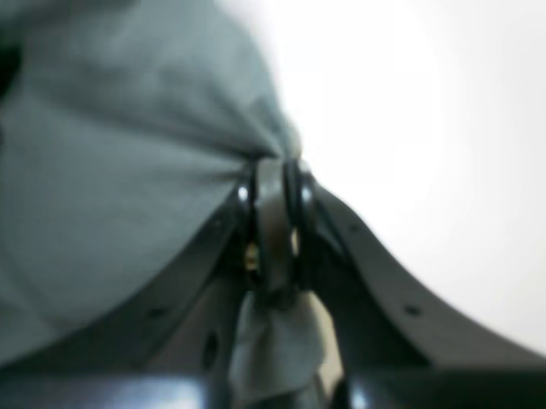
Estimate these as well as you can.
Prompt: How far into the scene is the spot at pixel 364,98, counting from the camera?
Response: 165 millimeters.

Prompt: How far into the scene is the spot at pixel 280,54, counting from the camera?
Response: 169 millimeters.

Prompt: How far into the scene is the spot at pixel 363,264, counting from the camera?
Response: 68 millimeters.

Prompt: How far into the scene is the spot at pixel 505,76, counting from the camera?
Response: 161 millimeters.

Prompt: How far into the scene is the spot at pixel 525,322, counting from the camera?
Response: 152 millimeters.

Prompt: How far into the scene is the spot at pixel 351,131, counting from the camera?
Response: 164 millimeters.

